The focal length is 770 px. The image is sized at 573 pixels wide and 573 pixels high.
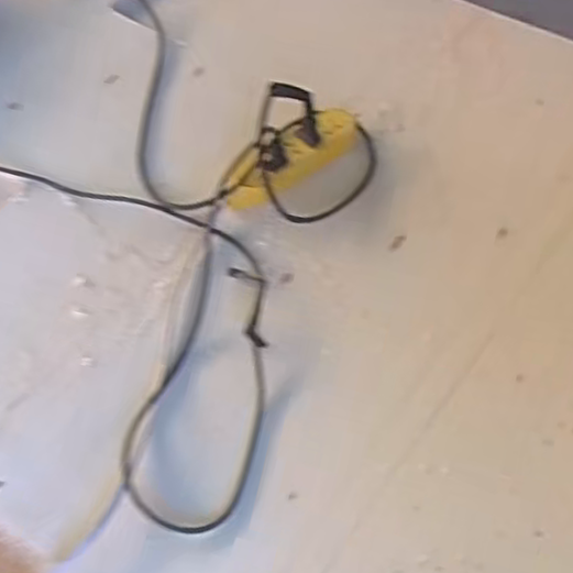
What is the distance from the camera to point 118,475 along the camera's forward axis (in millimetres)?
736

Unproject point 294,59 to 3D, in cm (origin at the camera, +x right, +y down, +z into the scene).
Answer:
(1.0, -31.2, 105.9)

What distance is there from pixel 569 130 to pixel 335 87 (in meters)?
0.297

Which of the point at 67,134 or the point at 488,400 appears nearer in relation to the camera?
the point at 488,400

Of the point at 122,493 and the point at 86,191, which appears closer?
the point at 122,493

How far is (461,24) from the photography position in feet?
3.595

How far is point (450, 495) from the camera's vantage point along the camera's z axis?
754mm

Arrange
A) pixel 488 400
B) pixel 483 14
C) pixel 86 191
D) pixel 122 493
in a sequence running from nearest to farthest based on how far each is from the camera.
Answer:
pixel 122 493
pixel 488 400
pixel 86 191
pixel 483 14

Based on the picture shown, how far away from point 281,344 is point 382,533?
0.216 metres

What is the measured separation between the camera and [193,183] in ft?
3.103

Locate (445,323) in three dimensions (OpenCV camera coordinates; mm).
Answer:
(170, 40, 856)

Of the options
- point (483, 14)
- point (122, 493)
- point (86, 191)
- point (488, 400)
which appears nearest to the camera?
point (122, 493)

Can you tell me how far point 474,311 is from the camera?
866mm

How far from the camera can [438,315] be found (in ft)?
2.828

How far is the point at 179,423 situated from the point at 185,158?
0.357m

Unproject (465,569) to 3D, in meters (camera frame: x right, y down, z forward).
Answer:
(0.157, 0.250, 0.715)

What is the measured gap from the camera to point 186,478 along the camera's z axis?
0.746m

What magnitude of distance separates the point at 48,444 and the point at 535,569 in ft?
1.535

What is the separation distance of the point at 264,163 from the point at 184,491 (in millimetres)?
390

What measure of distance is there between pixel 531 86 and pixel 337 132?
0.280 meters

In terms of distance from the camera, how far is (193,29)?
44.19 inches

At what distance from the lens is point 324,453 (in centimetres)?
77.4

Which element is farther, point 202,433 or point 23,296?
point 23,296
